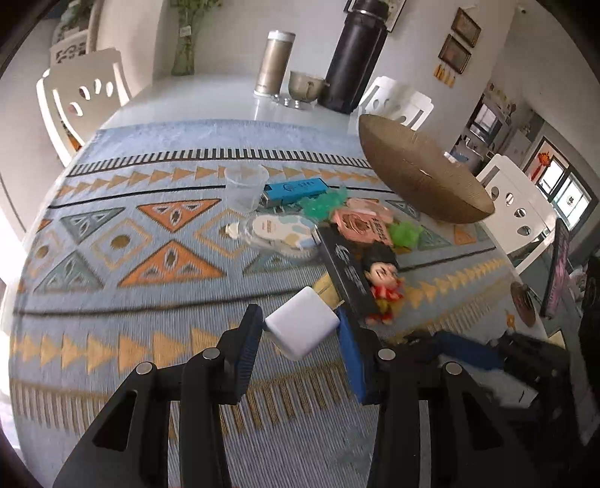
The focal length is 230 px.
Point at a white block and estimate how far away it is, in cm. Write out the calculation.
Position in the image: (299, 326)
Endpoints: (276, 344), (325, 303)
Apparent size = √((325 - 276)² + (344 - 303)²) = 64 px
Actual size ≈ 3.1 cm
Depth = focal length · actual size / apparent size = 230 · 3.1 / 64 = 11.1 cm
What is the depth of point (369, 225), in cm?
21.5
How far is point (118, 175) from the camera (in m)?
0.20
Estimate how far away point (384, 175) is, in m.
0.27
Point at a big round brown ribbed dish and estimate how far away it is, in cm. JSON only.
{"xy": [407, 170], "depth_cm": 22.9}
